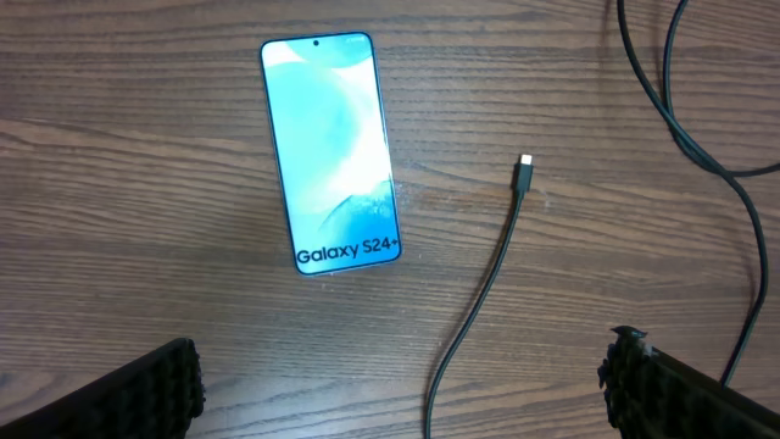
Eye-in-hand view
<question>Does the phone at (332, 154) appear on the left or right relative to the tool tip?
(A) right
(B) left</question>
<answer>B</answer>
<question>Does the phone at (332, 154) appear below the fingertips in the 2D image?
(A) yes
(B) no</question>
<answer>B</answer>
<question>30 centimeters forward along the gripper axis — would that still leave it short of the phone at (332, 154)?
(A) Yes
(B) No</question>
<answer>B</answer>
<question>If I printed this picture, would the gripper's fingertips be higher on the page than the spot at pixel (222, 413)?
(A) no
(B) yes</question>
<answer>B</answer>
